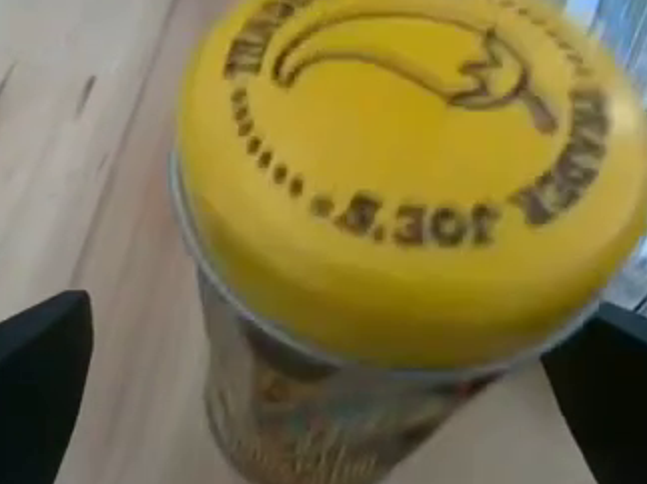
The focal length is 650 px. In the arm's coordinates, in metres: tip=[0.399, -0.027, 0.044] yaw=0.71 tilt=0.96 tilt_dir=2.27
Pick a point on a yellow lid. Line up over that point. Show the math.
Yellow lid: at (413, 181)
Where the gripper would land: (327, 319)
Offset right in the picture ≈ 0.002 m
Offset up in the picture ≈ -0.013 m (measured parallel to the ground, though from here the point appears above the landing spot)
Picture right, in the arm's axes = (cos(yaw), sin(yaw)) = (cos(0.71), sin(0.71)) = (0.758, 0.652)
Picture up, in the arm's axes = (-sin(yaw), cos(yaw)) = (-0.652, 0.758)
Move = offset right × picture right + offset up × picture up = 0.002 × (0.758, 0.652) + (-0.013) × (-0.652, 0.758) = (0.010, -0.009) m
Target = tip + move = (0.399, -0.027) + (0.010, -0.009) = (0.409, -0.036) m
Distance to move = √(0.010² + (-0.009)²) = 0.013 m
Lined up before moving (within 0.02 m)? 0.013 < 0.02, so yes
